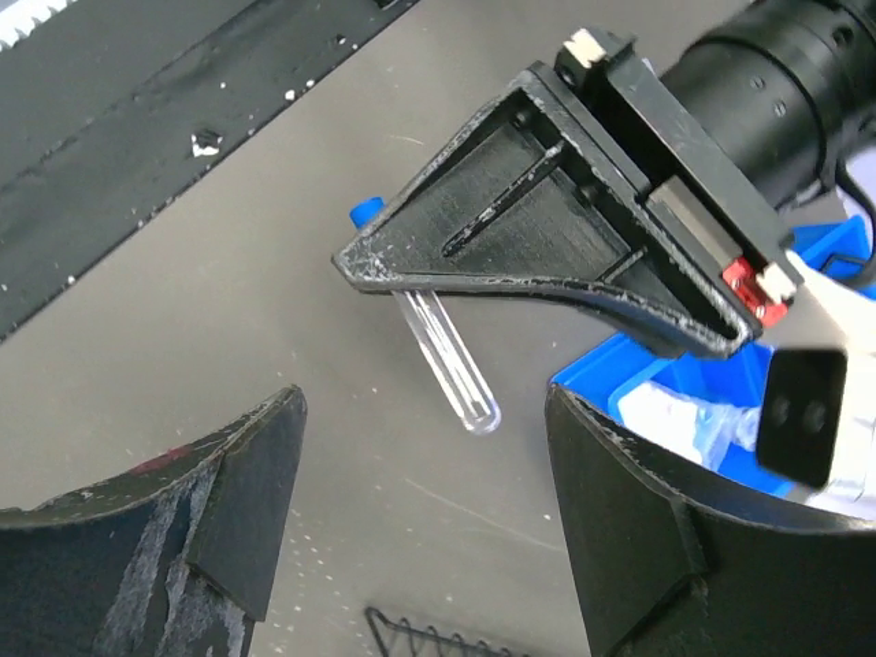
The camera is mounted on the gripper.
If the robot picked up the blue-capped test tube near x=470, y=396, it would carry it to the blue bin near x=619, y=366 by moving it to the right in the frame.
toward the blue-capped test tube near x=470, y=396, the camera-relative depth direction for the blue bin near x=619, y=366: closer
